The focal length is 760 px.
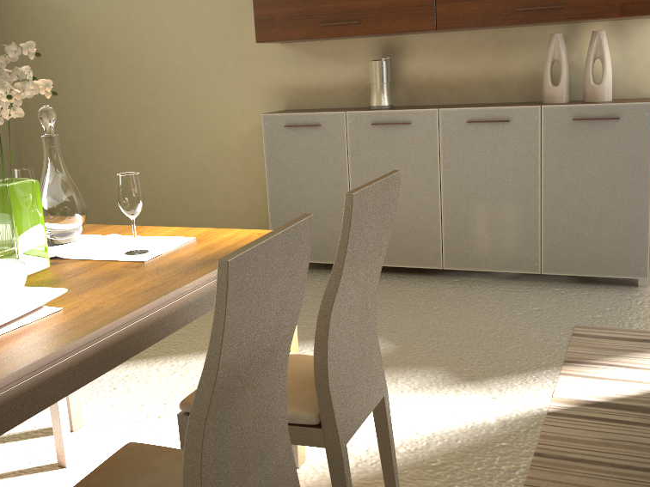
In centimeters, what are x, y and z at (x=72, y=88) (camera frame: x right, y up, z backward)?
(-191, 117, -580)

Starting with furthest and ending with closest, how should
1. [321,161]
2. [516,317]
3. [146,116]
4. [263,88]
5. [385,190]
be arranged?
[146,116] → [263,88] → [321,161] → [516,317] → [385,190]

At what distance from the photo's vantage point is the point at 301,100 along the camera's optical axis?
509 centimetres

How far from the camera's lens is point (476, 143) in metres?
4.35

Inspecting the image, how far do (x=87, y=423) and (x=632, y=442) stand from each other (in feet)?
6.52

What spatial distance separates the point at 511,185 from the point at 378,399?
2.55 m

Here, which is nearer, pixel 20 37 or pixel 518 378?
pixel 518 378

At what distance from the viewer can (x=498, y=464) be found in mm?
2479

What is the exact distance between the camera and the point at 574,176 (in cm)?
418

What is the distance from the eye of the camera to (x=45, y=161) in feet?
7.69

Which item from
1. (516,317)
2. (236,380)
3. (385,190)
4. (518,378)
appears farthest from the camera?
(516,317)

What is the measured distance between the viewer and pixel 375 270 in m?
2.01

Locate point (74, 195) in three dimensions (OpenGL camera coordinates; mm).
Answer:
(-772, 149, -2365)

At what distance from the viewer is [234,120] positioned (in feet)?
17.5

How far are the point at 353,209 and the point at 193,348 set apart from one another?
2.20 m

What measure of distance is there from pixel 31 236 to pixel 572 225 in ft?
10.2

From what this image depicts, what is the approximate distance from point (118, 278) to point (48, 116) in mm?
668

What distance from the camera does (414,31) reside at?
14.2ft

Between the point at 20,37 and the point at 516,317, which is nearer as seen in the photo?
the point at 516,317

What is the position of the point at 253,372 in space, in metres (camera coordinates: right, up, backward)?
(-0.13, -0.23, -1.37)

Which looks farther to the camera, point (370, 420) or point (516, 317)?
point (516, 317)

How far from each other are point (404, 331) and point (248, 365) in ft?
8.09

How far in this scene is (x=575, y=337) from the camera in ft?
11.5
